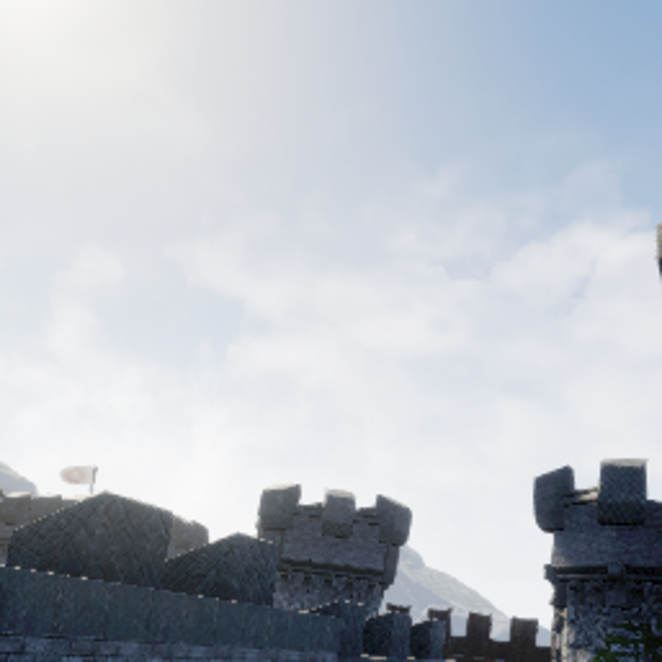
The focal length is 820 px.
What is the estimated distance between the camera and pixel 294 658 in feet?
37.3

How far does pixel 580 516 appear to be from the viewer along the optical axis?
27146mm

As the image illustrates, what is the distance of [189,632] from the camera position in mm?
8974

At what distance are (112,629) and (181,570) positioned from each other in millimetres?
3735

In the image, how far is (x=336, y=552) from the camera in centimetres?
3669

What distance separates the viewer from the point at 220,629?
9.58m

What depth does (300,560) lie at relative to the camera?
119 ft

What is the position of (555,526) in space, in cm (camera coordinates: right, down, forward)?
(777, 693, 2794)

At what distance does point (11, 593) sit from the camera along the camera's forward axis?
6.65 meters

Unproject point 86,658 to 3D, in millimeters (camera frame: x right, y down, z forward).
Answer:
(-2308, 3110, 7410)

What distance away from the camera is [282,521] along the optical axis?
36354 mm

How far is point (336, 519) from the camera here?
120 ft

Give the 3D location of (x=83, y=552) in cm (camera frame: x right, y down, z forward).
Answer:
(-267, 243, 862)
